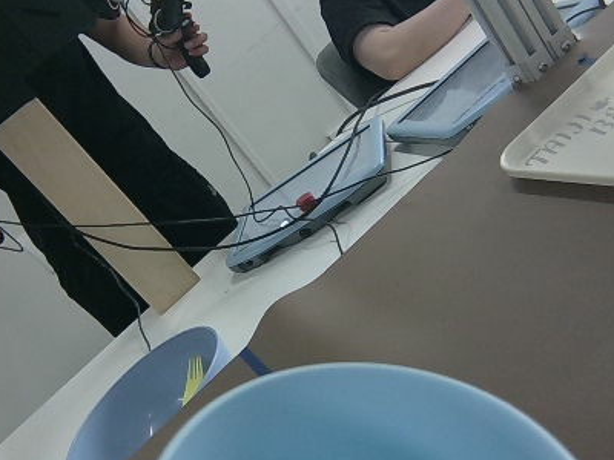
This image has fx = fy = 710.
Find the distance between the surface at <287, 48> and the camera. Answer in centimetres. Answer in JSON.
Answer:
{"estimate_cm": 260.2}
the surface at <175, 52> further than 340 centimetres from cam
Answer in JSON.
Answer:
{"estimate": false}
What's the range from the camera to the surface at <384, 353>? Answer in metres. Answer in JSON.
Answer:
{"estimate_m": 0.483}
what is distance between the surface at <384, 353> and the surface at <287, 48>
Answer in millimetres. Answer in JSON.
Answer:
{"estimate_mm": 2249}
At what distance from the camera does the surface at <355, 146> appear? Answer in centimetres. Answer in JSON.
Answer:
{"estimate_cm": 113.8}
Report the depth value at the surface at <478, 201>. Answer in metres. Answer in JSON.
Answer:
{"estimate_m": 0.566}
